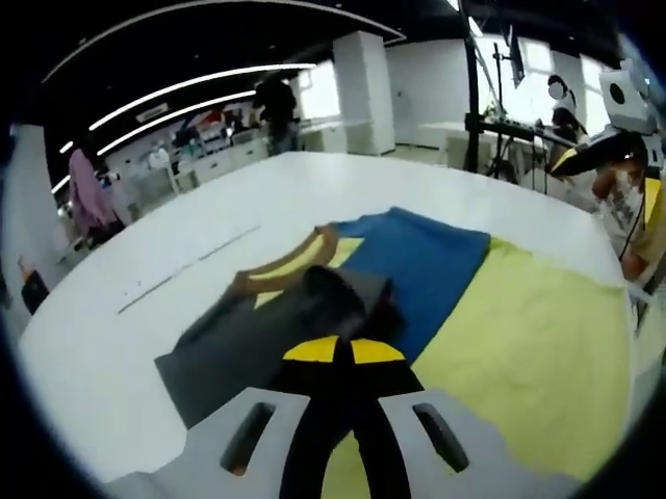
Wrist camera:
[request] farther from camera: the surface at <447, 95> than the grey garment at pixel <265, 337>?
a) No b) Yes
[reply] b)
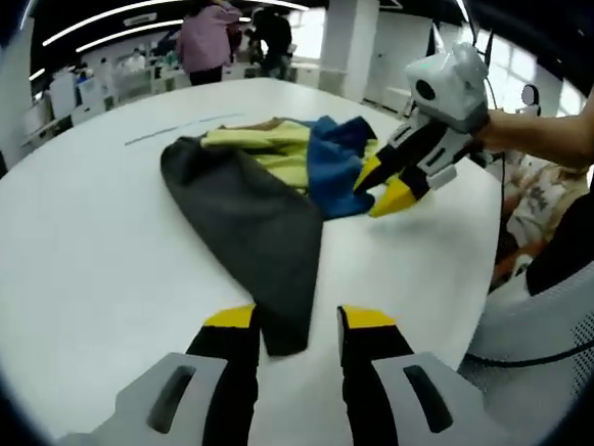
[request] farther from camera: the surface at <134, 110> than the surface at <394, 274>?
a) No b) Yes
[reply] b)
